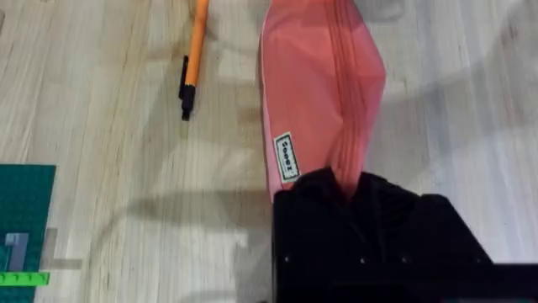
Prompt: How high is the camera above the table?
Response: 27.2 cm

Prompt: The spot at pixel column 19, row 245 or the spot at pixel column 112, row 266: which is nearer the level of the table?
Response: the spot at pixel column 112, row 266

